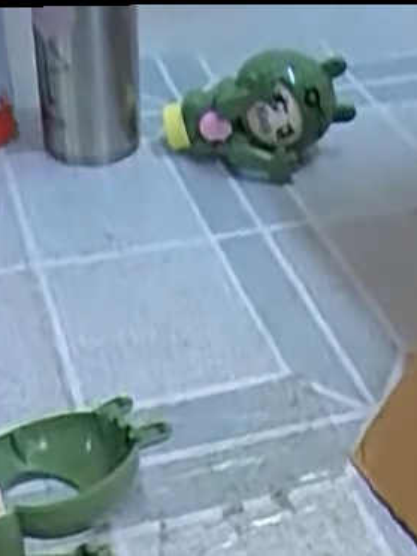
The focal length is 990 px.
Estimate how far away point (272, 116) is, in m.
0.540
